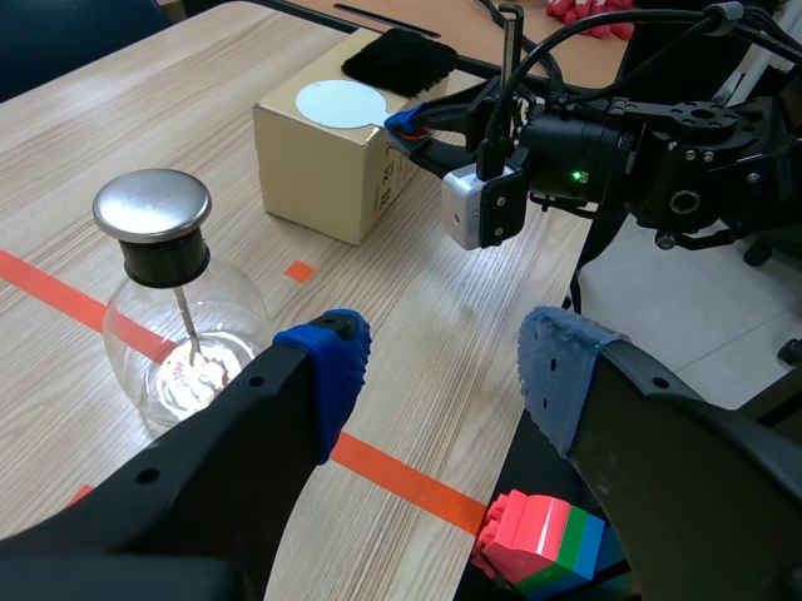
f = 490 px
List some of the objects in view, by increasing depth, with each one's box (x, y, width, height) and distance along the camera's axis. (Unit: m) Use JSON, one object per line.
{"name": "colorful toy block", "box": [471, 491, 134, 109], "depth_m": 0.250}
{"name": "glass jar", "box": [93, 169, 179, 259], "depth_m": 0.257}
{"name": "beige cardboard box", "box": [253, 30, 192, 215], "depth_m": 0.387}
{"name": "black fuzzy brush", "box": [342, 29, 117, 67], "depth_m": 0.416}

